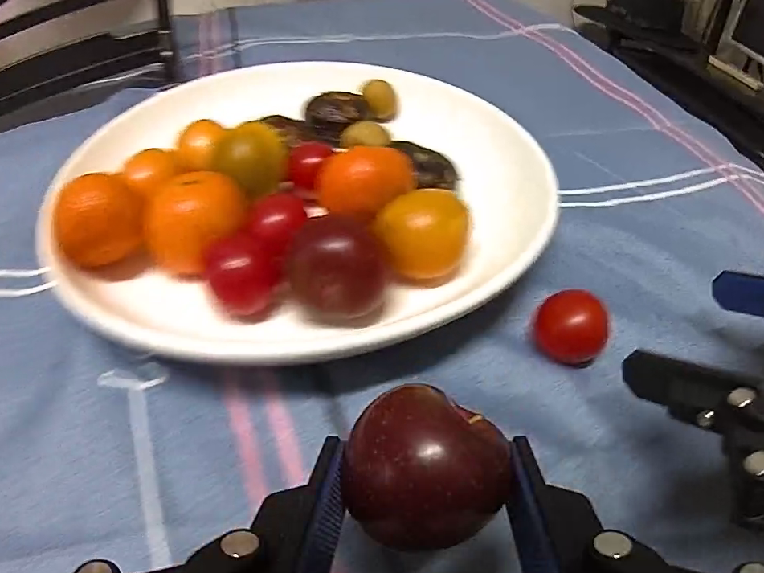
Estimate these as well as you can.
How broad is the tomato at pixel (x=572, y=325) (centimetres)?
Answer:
3.0cm
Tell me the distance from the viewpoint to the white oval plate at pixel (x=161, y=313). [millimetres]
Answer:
181mm
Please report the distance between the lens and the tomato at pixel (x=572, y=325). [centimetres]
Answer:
18.2cm
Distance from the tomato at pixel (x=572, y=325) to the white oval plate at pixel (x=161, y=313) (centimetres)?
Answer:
16.3cm
